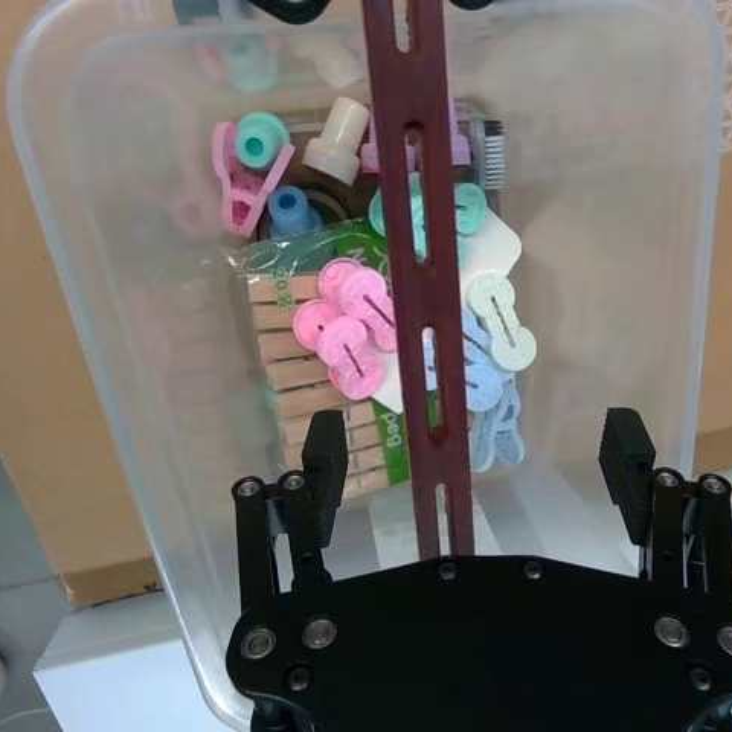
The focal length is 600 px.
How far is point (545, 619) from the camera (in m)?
0.11
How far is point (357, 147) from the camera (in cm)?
29.0
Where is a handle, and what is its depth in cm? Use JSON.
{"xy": [427, 304], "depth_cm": 15.7}
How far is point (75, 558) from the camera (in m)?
0.36
